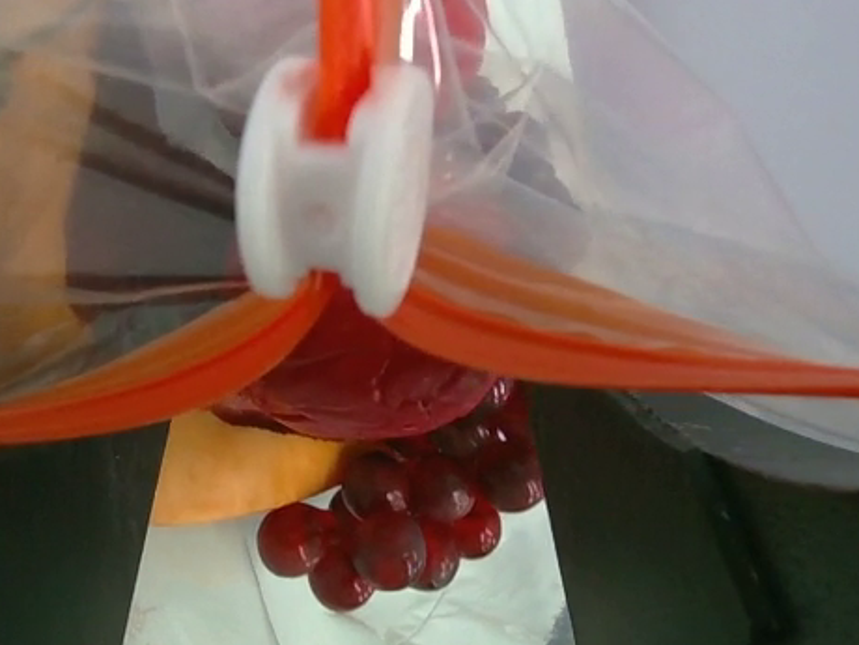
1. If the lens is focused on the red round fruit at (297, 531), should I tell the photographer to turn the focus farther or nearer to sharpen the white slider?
nearer
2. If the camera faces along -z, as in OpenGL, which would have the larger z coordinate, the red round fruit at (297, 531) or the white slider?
the white slider
